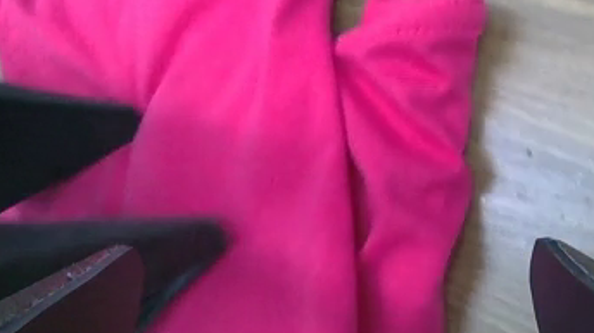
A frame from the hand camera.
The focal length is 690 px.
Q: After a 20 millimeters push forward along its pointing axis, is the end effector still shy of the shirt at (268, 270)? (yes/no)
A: yes
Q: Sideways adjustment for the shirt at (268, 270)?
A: left: 2.4 centimeters
